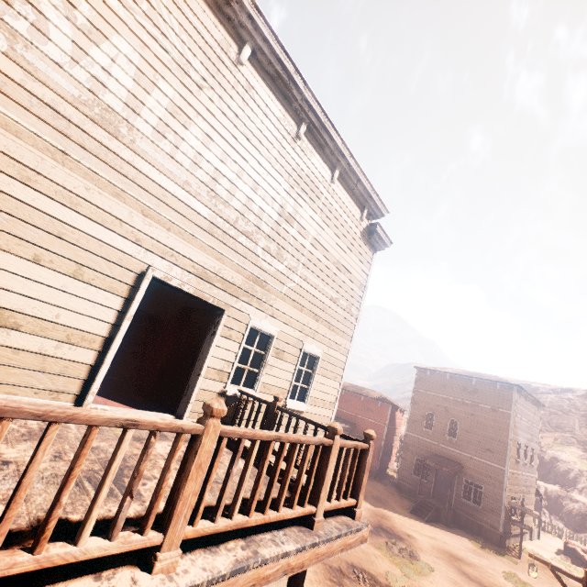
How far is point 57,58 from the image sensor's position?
3.88 metres

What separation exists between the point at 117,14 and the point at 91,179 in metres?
2.53

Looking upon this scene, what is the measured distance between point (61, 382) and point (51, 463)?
61.3 inches

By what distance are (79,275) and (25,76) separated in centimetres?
252

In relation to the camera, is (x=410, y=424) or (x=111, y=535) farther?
(x=410, y=424)

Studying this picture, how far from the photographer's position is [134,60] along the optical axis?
4559 mm

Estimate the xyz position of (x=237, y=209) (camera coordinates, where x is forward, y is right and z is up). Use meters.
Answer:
(6.10, -1.17, 1.74)

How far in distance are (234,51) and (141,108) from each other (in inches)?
101

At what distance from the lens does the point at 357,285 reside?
9836 millimetres

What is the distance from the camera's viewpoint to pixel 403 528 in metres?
17.9

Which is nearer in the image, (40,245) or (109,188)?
(40,245)

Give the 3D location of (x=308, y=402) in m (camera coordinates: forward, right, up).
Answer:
(8.10, 0.42, -3.00)

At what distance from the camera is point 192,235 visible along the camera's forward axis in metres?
5.40

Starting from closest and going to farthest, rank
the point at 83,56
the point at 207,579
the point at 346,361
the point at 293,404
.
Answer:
the point at 207,579 < the point at 83,56 < the point at 293,404 < the point at 346,361

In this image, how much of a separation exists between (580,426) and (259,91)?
219ft

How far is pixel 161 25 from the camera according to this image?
484cm

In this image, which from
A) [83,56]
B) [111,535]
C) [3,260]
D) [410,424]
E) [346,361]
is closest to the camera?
[111,535]

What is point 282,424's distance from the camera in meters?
7.42

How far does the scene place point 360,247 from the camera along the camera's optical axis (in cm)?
993

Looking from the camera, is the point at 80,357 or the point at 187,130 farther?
the point at 187,130

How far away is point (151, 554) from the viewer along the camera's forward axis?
6.46ft

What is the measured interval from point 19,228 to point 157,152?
2263 mm

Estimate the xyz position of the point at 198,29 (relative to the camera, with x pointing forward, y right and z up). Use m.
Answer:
(5.30, -1.72, 4.77)
